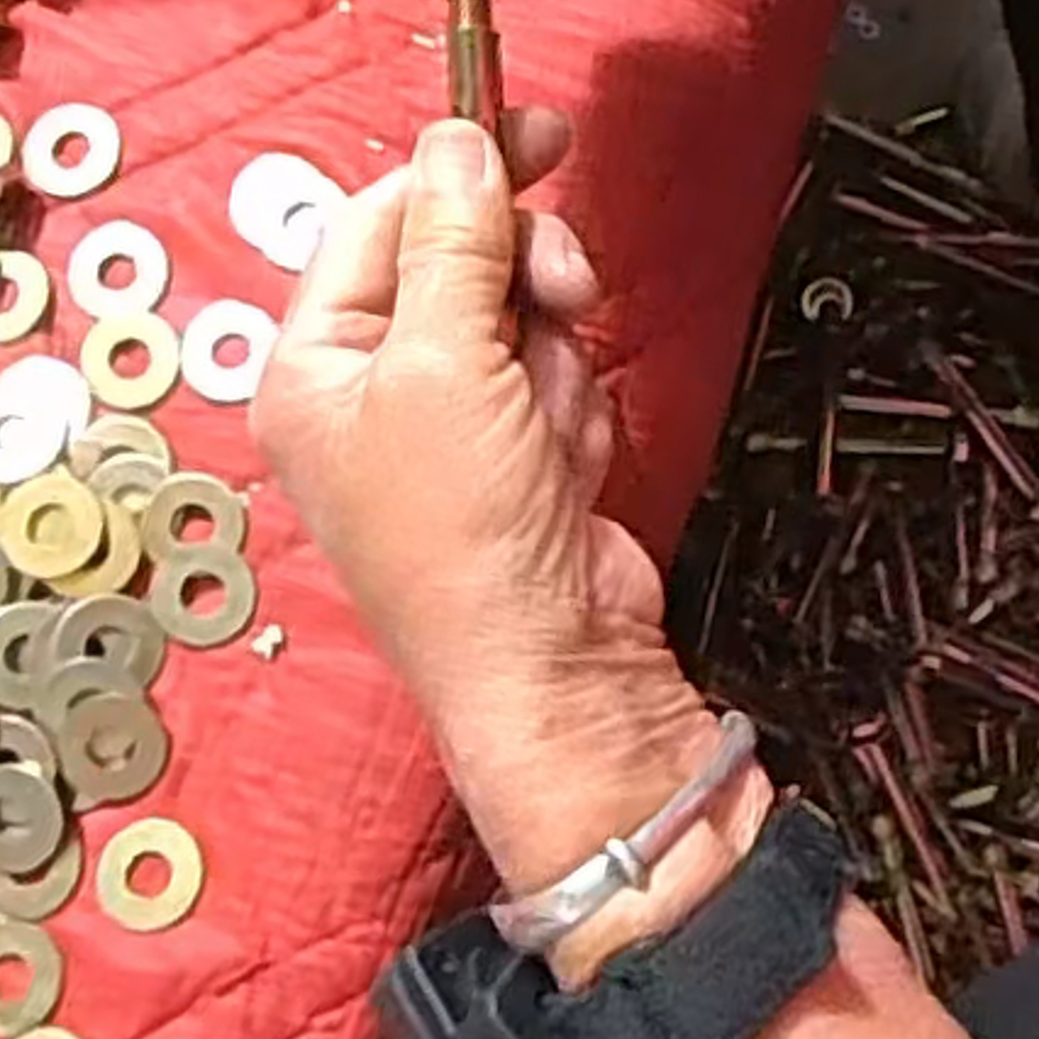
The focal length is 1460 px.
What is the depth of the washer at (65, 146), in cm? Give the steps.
Edge pixels: (19, 152), (122, 152)
True size ≈ 2.6 cm
Size in pixels = 122 − 19 = 103 px
Depth = focal length × true size ÷ size in pixels = 1460 × 2.6 ÷ 103 = 36.9 cm
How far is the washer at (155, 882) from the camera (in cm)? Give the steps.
Edge pixels: (150, 816), (150, 933)
True size ≈ 2.7 cm
Size in pixels = 933 − 816 = 117 px
Depth = focal length × true size ÷ size in pixels = 1460 × 2.7 ÷ 117 = 33.7 cm
